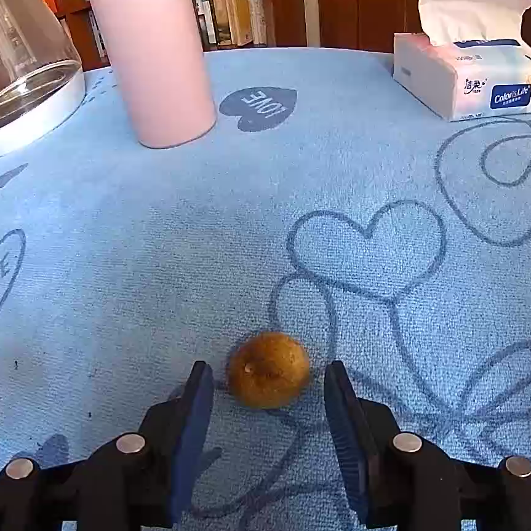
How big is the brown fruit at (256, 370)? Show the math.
Physical size ~ 2.7 cm
Edges: (227, 370), (309, 370)
Size in pixels = 309 - 227 = 82 px
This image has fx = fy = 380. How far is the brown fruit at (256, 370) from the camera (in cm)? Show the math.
Depth = focal length * physical size / size in pixels = 380 * 2.7 / 82 = 12.5 cm
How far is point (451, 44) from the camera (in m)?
0.224
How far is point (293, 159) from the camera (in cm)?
21.9
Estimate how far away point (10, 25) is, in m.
0.236
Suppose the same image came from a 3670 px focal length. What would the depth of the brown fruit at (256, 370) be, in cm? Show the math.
Depth = focal length * physical size / size in pixels = 3670 * 2.7 / 82 = 120.8 cm
